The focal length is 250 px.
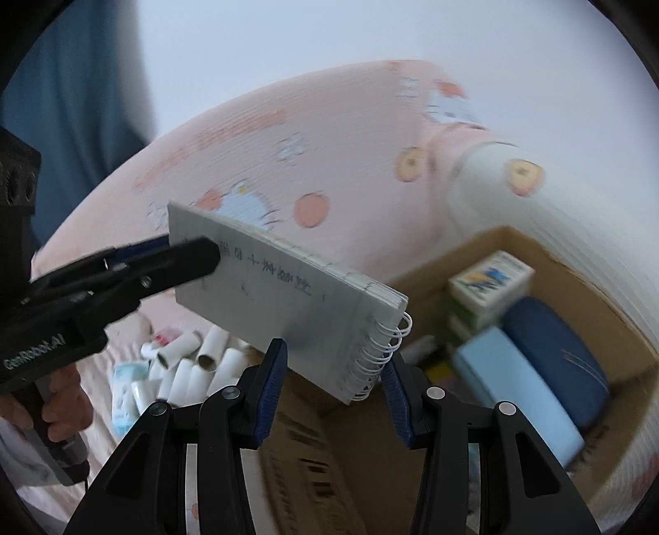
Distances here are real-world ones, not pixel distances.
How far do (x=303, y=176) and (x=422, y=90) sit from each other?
267mm

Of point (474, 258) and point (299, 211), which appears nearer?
point (474, 258)

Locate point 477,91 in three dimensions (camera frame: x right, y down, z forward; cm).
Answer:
(25.0, -30.6, 28.6)

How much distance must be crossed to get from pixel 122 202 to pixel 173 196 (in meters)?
0.121

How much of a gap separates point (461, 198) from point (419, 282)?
198mm

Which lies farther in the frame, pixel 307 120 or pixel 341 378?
pixel 307 120

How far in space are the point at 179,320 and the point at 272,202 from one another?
33.2cm

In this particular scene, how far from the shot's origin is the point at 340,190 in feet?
1.390

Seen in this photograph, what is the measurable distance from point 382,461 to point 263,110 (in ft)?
1.771

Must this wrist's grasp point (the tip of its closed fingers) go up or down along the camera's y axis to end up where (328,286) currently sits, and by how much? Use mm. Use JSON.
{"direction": "up", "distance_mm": 31}

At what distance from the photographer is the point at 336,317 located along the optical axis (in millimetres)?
109

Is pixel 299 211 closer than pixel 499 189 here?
No

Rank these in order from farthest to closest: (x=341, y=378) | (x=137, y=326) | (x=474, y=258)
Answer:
(x=137, y=326)
(x=474, y=258)
(x=341, y=378)

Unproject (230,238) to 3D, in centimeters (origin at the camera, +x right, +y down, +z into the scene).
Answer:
(-4.9, -1.8, 11.9)

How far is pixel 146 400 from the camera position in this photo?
32.9cm

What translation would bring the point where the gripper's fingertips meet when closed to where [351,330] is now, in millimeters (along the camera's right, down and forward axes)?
(9, -12, -22)

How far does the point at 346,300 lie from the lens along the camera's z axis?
10.4 centimetres

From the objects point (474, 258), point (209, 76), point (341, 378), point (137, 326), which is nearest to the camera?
point (341, 378)

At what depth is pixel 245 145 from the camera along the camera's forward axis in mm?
377

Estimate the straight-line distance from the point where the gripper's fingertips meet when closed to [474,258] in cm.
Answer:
16.0

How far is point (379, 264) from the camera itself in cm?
45.7

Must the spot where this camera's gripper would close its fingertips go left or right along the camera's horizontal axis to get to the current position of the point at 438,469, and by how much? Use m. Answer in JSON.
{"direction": "right", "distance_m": 0.028}

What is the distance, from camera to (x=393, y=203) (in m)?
0.426

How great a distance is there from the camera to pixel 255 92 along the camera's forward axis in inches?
13.27

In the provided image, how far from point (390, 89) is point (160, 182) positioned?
1.464ft

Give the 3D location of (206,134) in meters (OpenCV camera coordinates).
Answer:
(-0.214, -0.244, 0.355)

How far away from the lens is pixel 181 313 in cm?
48.3
